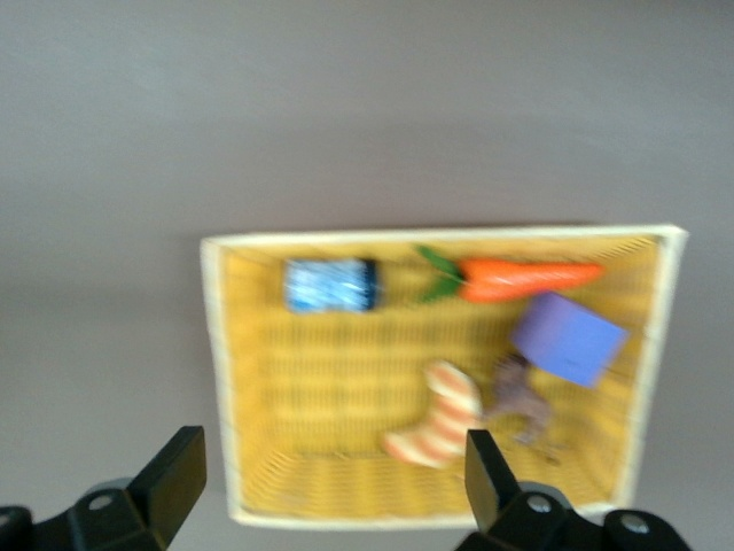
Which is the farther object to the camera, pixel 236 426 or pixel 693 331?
pixel 693 331

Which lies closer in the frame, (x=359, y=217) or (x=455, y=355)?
(x=359, y=217)

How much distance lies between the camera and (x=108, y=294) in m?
0.408

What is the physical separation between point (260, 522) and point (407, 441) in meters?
0.161

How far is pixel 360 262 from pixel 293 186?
0.092 metres

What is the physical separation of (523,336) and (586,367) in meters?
0.061

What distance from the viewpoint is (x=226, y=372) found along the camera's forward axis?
37.1 centimetres

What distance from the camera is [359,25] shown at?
1.195ft

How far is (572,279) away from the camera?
1.345 ft

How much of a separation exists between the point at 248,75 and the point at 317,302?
0.198 m

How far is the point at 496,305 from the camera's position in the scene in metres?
0.437

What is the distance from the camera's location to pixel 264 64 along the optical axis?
0.367m

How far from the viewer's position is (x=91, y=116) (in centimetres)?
36.8

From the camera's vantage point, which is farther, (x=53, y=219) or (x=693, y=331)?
(x=693, y=331)

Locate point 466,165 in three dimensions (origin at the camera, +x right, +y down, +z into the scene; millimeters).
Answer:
(87, -101, 400)

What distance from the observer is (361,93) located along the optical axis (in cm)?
37.8

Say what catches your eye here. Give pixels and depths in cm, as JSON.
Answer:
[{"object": "purple block", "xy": [568, 336], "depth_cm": 38.5}, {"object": "yellow basket", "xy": [320, 379], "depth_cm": 44.4}, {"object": "toy carrot", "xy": [529, 277], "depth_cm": 39.9}]

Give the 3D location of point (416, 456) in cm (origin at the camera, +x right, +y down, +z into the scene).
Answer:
(4.7, 18.0, 44.5)
